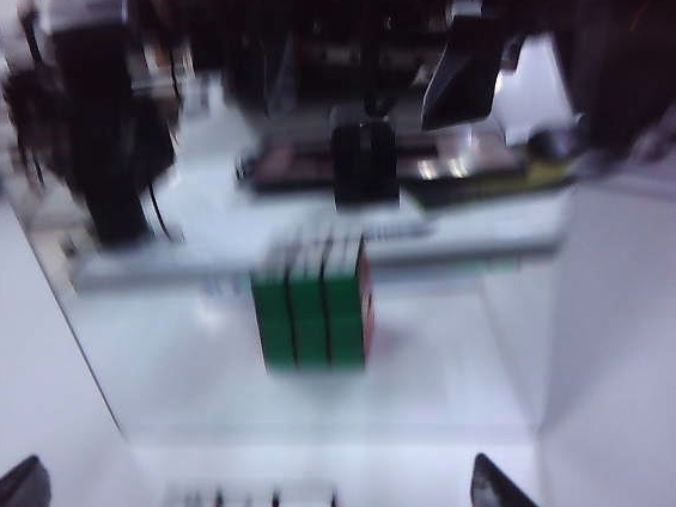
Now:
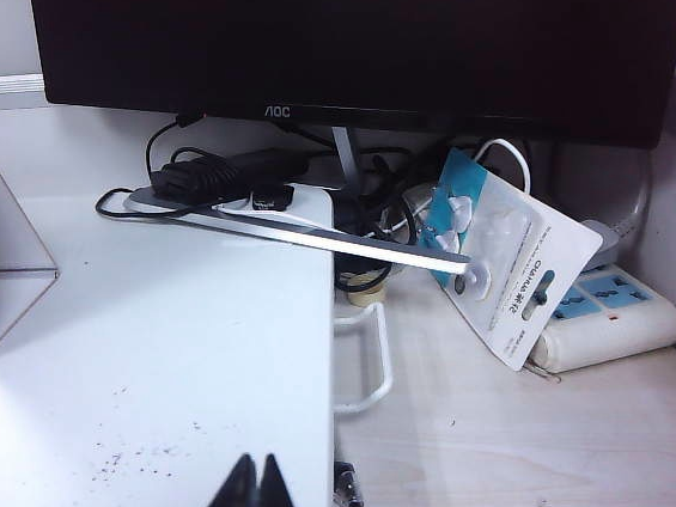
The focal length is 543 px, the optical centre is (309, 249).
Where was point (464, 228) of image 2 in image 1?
out of view
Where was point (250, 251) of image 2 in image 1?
out of view
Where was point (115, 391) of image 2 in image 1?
out of view
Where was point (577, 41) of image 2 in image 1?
out of view
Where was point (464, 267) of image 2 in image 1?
out of view
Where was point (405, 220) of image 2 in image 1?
out of view
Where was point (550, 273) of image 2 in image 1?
out of view
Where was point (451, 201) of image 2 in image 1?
out of view
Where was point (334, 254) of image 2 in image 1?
out of view
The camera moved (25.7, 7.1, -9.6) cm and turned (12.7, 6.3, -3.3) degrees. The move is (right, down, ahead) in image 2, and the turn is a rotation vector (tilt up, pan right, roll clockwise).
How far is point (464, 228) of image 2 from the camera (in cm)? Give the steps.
Same point in image 1: out of view, so can't triangulate
Depth ≈ 43.1 cm
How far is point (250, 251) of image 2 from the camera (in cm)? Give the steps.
Same point in image 1: out of view, so can't triangulate
Depth ≈ 41.9 cm
